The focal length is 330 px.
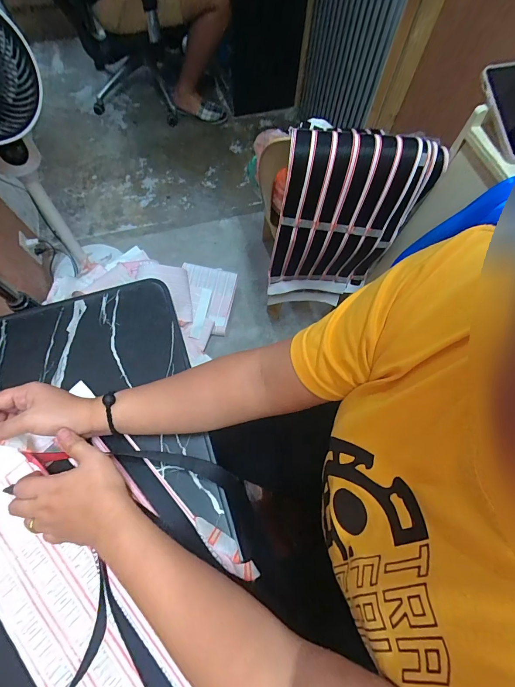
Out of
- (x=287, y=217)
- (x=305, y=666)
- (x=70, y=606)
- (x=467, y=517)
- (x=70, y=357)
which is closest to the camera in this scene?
(x=467, y=517)

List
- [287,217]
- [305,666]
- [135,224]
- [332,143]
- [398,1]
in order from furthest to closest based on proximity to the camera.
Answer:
[135,224] → [398,1] → [287,217] → [332,143] → [305,666]

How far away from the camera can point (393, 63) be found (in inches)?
41.56

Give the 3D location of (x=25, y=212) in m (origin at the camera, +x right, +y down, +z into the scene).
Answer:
(-0.941, -0.531, 1.331)

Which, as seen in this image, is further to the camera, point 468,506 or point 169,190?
point 169,190

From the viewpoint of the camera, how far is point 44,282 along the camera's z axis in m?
1.228

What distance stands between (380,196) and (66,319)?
0.580 meters

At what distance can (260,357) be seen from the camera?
39.9cm

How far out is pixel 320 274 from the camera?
81.3cm

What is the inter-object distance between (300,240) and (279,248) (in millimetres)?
51

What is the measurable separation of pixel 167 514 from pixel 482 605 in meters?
0.319

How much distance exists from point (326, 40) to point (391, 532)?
177.4 cm

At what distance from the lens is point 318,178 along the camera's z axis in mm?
588

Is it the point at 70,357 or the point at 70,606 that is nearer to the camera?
the point at 70,606

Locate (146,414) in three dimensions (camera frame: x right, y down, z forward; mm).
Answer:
(-132, 84, 389)

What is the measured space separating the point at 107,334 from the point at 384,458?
1.328 ft

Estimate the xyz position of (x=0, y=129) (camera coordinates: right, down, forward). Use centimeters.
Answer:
(-53.1, -44.3, 67.7)

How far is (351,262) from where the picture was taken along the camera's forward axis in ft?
2.521

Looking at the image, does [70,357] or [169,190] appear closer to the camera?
[70,357]

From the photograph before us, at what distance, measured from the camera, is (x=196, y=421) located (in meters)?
0.399

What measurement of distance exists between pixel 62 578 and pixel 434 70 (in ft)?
4.838

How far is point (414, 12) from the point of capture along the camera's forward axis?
932mm

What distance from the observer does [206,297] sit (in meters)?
1.237
